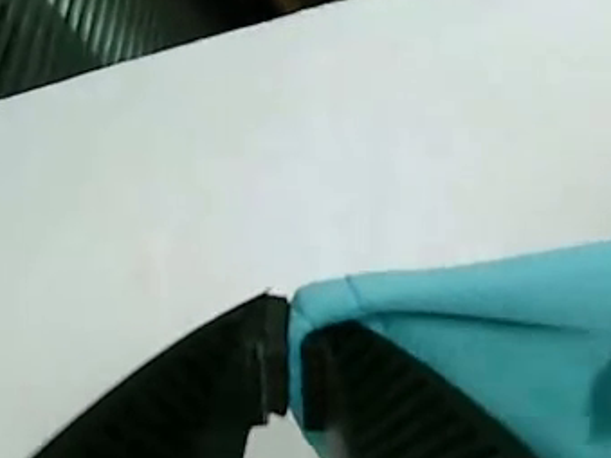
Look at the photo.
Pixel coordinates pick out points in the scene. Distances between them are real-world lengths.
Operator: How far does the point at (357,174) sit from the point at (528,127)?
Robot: 8.3 cm
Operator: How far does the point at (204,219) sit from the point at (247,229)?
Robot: 2.8 cm
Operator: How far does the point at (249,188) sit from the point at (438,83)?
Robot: 11.0 cm
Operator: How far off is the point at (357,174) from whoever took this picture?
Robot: 39.3 cm
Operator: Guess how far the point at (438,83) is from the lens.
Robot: 40.6 cm
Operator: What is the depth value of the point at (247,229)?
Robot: 40.0 cm
